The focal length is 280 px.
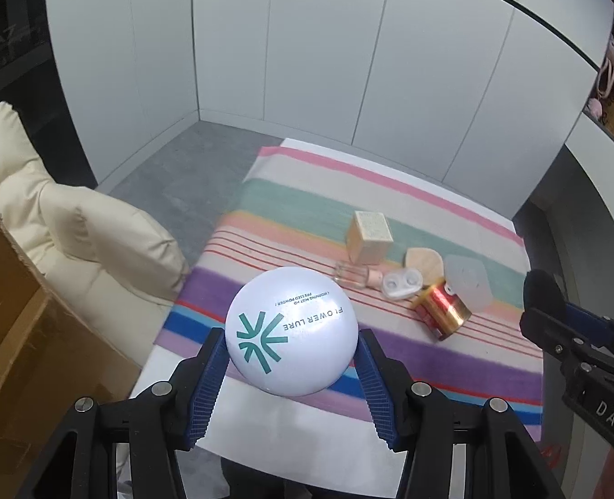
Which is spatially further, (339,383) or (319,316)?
(339,383)

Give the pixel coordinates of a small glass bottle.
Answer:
[351,274]

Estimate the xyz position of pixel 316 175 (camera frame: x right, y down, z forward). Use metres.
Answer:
(0.018, -0.130, 0.480)

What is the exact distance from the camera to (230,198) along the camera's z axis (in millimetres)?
1068

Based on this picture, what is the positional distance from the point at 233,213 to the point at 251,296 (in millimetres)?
305

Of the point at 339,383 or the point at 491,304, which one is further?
the point at 491,304

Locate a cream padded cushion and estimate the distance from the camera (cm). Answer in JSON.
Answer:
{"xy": [78, 230], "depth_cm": 30.6}

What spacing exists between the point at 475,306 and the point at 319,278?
326mm

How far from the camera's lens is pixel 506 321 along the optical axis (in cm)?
35.1

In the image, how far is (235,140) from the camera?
1323 millimetres

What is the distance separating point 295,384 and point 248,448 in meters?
0.19

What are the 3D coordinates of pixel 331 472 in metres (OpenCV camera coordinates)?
(0.029, 0.225, 0.215)

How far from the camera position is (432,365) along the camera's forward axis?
0.980 feet

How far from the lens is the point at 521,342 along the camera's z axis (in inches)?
13.01

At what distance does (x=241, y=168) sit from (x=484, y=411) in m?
1.25

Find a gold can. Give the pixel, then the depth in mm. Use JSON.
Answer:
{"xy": [442, 312], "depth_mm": 294}

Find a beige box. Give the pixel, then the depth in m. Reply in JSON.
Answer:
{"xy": [370, 235], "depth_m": 0.338}

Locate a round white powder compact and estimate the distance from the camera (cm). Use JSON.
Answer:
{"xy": [291, 331], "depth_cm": 11.0}

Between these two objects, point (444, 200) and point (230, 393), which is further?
point (444, 200)

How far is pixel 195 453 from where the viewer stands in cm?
52.6

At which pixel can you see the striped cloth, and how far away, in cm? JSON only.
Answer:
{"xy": [291, 194], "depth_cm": 44.0}

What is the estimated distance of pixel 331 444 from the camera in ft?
0.77

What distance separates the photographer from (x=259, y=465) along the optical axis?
21.1cm
